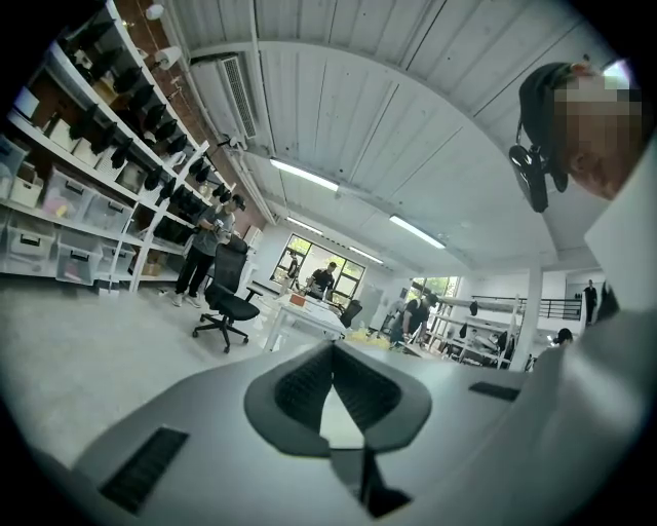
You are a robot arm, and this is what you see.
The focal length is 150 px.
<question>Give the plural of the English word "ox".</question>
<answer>Oxen</answer>
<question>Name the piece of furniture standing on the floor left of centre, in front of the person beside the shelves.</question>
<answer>It is a black office chair on wheels.</answer>
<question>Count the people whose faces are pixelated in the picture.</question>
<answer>One</answer>
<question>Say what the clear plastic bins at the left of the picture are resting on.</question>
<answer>The clear plastic bins are on white shelves.</answer>
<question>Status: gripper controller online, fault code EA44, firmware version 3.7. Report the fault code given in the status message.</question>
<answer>The fault code is EA44.</answer>
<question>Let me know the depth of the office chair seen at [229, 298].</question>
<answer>Approximately 1.54 m</answer>
